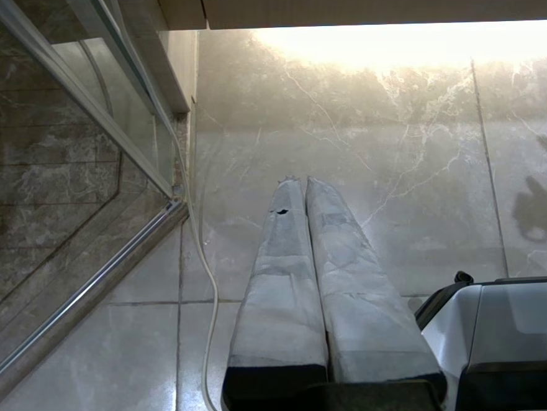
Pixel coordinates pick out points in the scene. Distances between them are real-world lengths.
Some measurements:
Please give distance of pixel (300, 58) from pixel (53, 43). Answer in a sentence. The segment joining pixel (300, 58) and pixel (53, 43) has a length of 60.3 centimeters.
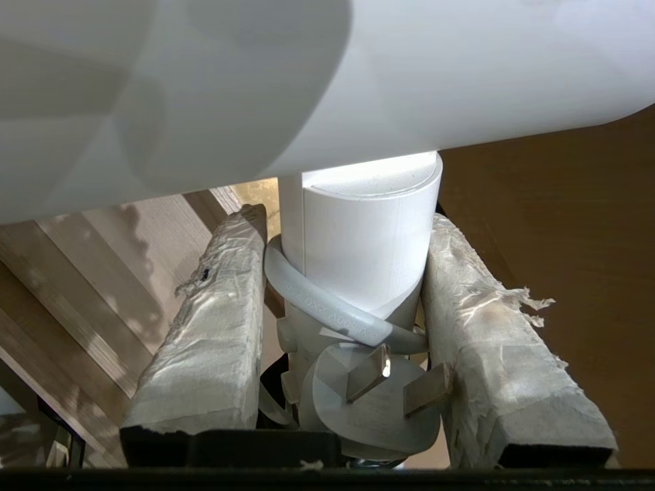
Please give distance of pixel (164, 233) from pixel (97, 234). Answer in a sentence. The segment joining pixel (164, 233) and pixel (97, 234) has a length of 7.2 centimeters.
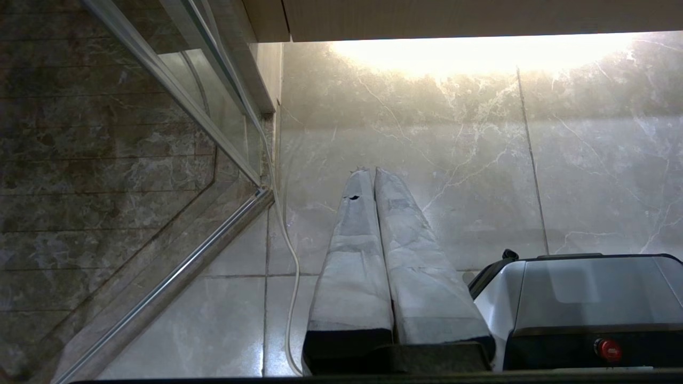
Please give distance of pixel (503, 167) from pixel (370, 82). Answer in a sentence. The segment joining pixel (503, 167) and pixel (370, 82) has a length of 36.7 centimeters.
